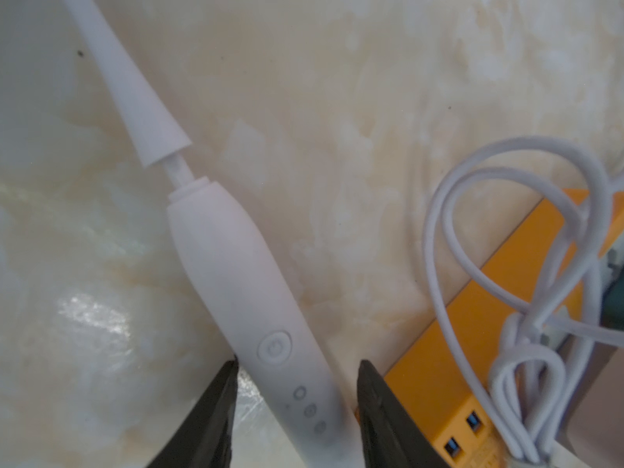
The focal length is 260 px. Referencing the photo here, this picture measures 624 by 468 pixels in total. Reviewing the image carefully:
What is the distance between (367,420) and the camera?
0.284ft

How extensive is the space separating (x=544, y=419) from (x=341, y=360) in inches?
2.82

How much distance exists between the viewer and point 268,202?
0.090 m

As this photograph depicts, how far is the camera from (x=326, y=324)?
0.355 ft

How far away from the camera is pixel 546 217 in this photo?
13.6 centimetres

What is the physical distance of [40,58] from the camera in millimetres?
62

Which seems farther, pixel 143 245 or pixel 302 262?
pixel 302 262

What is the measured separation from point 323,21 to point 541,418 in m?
0.148

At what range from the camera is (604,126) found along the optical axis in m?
0.154

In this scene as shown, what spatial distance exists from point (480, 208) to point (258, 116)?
110 millimetres

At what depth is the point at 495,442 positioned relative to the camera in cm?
11.6

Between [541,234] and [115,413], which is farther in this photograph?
[541,234]

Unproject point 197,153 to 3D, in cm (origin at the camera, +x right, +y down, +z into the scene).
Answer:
(-3.6, -2.3, 7.9)

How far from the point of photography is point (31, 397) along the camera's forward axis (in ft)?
0.243

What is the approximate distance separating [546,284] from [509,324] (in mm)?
18

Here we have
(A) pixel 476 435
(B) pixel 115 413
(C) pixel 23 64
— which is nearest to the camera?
(C) pixel 23 64

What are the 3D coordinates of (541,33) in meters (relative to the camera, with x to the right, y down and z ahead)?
(0.105, -0.087, 0.125)
